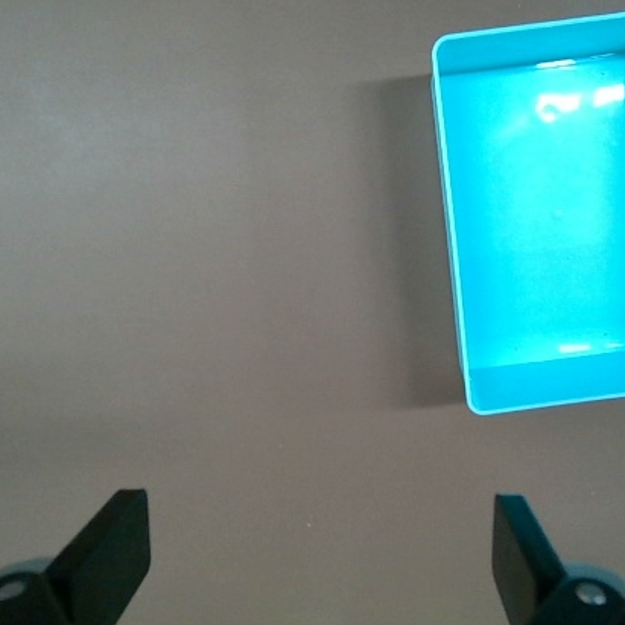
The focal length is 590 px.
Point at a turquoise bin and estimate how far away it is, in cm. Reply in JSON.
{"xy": [586, 128], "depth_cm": 57.6}
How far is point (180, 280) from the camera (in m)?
0.600
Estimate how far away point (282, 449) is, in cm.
63.0
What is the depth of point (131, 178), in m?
0.584
